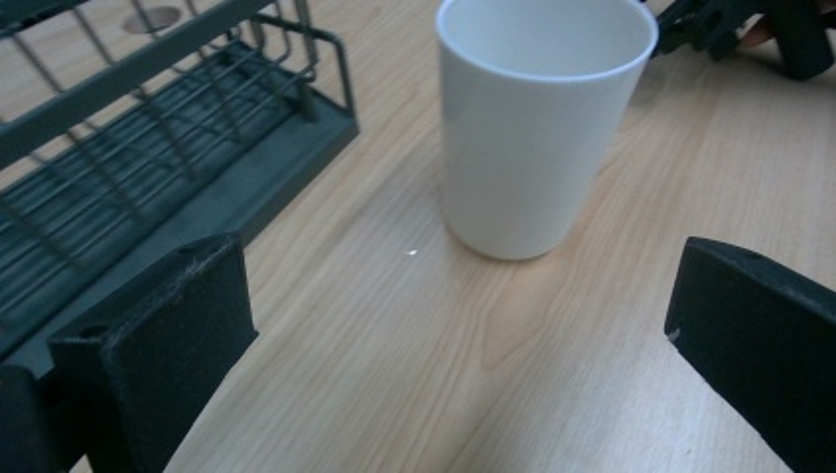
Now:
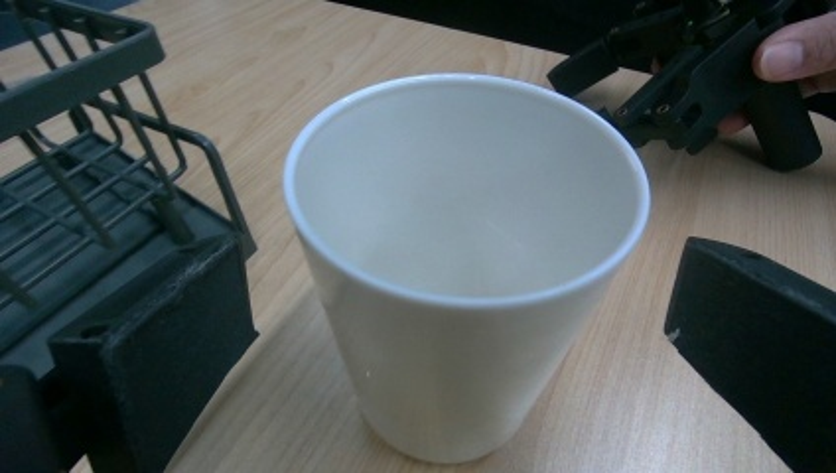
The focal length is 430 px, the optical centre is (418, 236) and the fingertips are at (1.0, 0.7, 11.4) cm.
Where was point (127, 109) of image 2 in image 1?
[278, 17]
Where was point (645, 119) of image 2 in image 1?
[676, 27]
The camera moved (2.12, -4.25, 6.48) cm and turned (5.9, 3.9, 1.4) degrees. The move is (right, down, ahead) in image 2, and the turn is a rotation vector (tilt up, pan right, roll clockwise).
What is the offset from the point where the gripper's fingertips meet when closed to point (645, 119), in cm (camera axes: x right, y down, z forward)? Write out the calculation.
In image 1: (676, 27)
Lens distortion: small
With the camera's turn undone = (676, 27) rotated by (-5.9, -3.9, -1.4) degrees = (624, 80)
Disparity in y = 80 - 119 = -39 px
Pixels from centre = 80 - 236 = -156 px
Depth = (focal length * move down - pixels from centre * move ahead) / disparity = (430 * (-4.25) - (-156) * 6.48) / (-39) = (-1827.5 - (-1010.88)) / (-39) = -816.62 / (-39) = 20.9 cm
Right of the camera = (x - centre x) * depth / focal length = (645 - 418) * 20.9 / 430 = 11.0 cm
Down from the camera = (y - centre y) * depth / focal length = (119 - 236) * 20.9 / 430 = -5.7 cm
From the fingertips = (right, down, depth) - fingertips = (11.0, -5.7, 20.9) - (1.0, 0.7, 11.4) = (10.0, -6.4, 9.5) cm
Between the fingers? no
